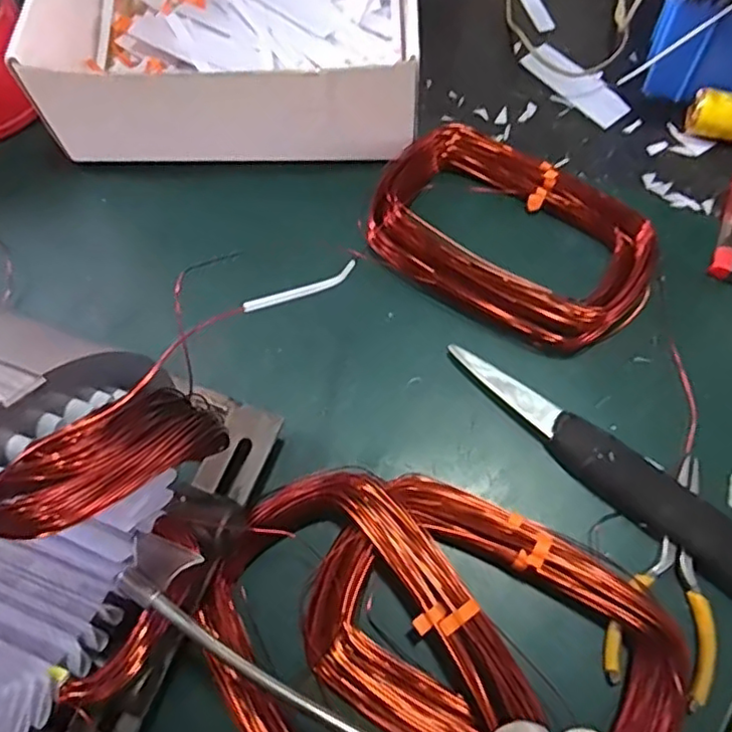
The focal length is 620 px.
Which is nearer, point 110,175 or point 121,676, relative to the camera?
point 121,676

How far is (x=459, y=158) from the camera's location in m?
0.414

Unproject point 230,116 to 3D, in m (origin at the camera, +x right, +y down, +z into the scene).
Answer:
(-0.086, -0.161, 0.404)

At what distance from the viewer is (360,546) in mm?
319

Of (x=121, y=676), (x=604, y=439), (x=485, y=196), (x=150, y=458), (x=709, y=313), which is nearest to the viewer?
(x=150, y=458)

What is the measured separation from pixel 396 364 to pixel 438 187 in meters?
0.133

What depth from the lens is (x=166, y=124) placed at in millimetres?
416

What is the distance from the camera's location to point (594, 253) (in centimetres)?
39.4

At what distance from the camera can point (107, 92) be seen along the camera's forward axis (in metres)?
0.392

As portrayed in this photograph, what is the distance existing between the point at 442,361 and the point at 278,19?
0.288 meters

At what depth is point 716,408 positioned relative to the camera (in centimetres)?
35.3

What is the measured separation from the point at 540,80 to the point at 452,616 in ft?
1.273

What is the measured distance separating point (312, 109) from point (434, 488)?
0.242m

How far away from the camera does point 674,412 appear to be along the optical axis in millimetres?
352

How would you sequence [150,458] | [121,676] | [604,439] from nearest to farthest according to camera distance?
[150,458] → [121,676] → [604,439]

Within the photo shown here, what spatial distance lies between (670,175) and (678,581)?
273 millimetres

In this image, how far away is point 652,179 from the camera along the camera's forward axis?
424 mm

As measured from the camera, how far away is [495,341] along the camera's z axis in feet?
1.255

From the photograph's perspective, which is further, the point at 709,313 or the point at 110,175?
the point at 110,175

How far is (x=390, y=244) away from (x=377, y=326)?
5.6cm

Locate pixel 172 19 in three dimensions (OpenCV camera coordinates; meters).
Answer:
(-0.140, -0.252, 0.458)

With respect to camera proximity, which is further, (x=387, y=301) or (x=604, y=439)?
(x=387, y=301)

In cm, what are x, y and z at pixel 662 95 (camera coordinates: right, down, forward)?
(21.6, -19.8, 44.4)
